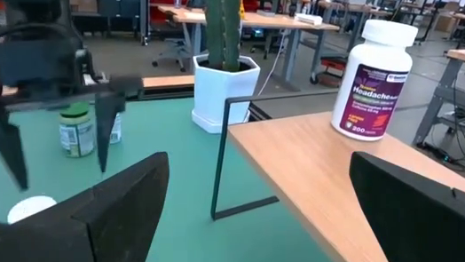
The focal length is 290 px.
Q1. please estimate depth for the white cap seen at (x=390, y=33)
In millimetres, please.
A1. ~288 millimetres.

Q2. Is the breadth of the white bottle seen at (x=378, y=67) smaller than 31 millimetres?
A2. Nope.

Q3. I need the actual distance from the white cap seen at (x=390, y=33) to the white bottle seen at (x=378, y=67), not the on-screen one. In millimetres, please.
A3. ~35 millimetres.

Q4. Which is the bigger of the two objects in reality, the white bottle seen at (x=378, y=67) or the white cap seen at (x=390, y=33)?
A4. The white bottle.

